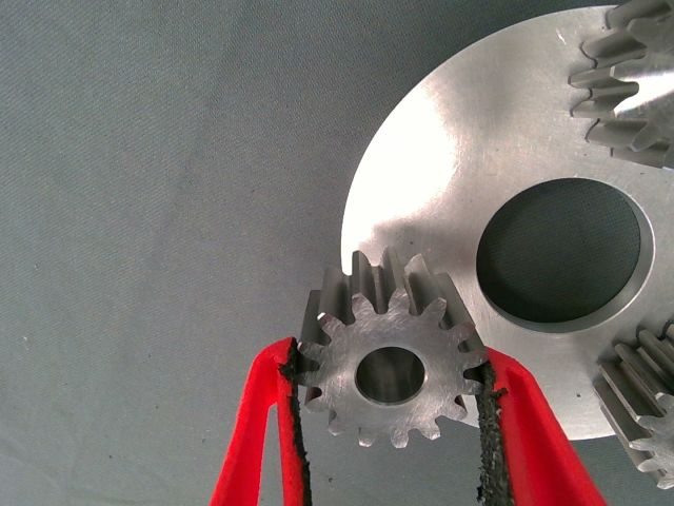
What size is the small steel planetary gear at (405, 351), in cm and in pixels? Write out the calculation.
Real size ~ 3.8 cm
Edges: (302, 334), (479, 364)
Size in pixels = sqrt((479 - 302)**2 + (364 - 334)**2) = 180 px
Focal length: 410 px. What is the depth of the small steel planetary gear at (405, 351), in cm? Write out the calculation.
Distance from the camera = focal length * real size / size in pixels = 410 * 3.8 / 180 = 8.7 cm
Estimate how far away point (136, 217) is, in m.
0.149
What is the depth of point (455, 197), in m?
0.122
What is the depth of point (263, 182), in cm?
13.8
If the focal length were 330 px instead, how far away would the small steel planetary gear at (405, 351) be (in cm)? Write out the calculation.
Distance from the camera = focal length * real size / size in pixels = 330 * 3.8 / 180 = 7.0 cm
